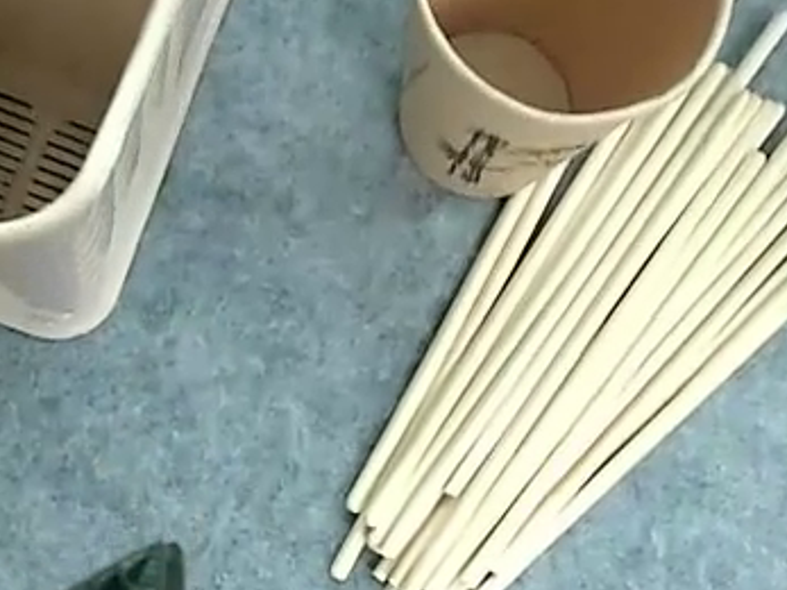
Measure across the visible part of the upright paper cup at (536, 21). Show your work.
True size ≈ 7.1 cm
Opposite edges: (409, 21), (726, 21)
Apparent size = 726 - 409 = 317 px
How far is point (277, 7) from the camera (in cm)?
31.7
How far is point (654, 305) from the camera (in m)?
0.314
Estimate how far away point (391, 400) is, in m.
0.311
